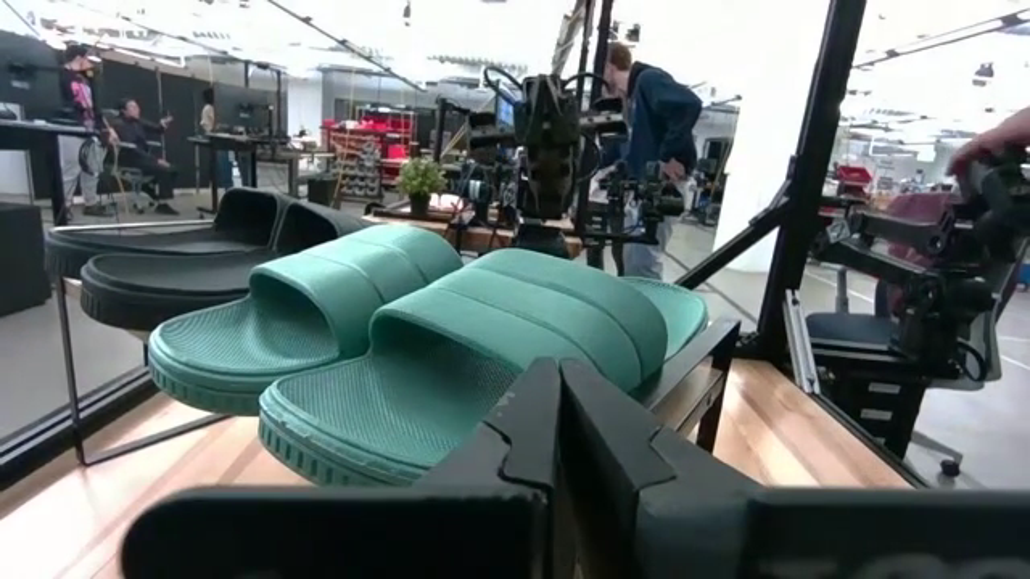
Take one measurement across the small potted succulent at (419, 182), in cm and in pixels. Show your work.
Physical span: about 17.4 cm
Edge pixels: (409, 198), (433, 162)
Span in the image = sqrt((433 - 409)^2 + (198 - 162)^2) = 43 px
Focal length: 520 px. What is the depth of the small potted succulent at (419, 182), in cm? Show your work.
Depth = focal length * physical span / span in the image = 520 * 17.4 / 43 = 210.4 cm
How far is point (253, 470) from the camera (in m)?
0.390
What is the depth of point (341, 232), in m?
0.337
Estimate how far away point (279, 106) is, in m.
4.688
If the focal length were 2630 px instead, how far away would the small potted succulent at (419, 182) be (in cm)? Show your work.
Depth = focal length * physical span / span in the image = 2630 * 17.4 / 43 = 1064.2 cm
